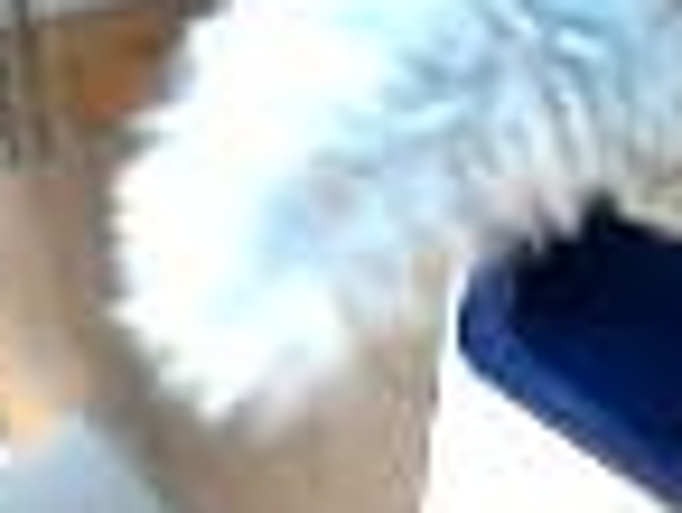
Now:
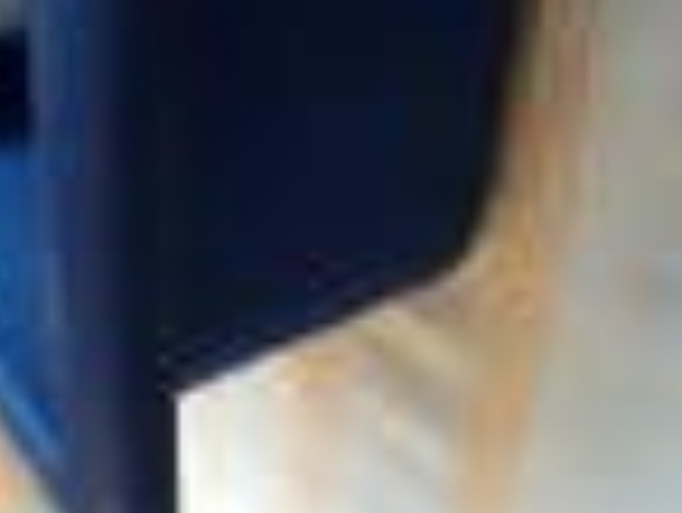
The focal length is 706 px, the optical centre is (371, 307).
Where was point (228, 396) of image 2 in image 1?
out of view
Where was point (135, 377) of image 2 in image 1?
moved
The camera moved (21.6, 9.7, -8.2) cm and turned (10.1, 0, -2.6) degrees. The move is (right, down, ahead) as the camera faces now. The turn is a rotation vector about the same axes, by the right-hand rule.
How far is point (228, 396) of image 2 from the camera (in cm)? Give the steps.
Same point in image 1: out of view, so can't triangulate
Estimated depth ≈ 25.5 cm
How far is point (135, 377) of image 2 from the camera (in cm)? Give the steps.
Same point in image 1: it moved, so can't triangulate
Estimated depth ≈ 7.5 cm
